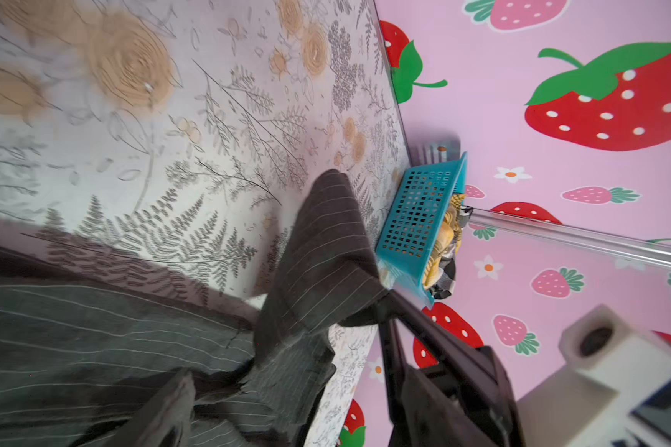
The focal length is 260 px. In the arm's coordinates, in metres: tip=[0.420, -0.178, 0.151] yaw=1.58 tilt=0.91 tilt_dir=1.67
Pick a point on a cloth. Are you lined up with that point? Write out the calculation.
Cloth: pixel (63, 352)
Spot straight below the gripper: (133, 264)
Gap right in the picture ~ -0.046 m
Gap up in the picture ~ -0.025 m
Picture right, in the arm's axes = (cos(yaw), sin(yaw)) = (cos(1.58), sin(1.58)) = (-0.009, 1.000)
Picture up, in the arm's axes = (-sin(yaw), cos(yaw)) = (-1.000, -0.009)
Move = gap right * picture right + gap up * picture up = -0.046 * (-0.009, 1.000) + (-0.025) * (-1.000, -0.009) = (0.025, -0.046) m
Target = tip + move = (0.420, -0.178) + (0.025, -0.046) = (0.445, -0.224) m
Distance to move = sqrt(0.025**2 + (-0.046)**2) = 0.052 m
Lined up (within 0.02 m)? 0.052 >= 0.02, so no
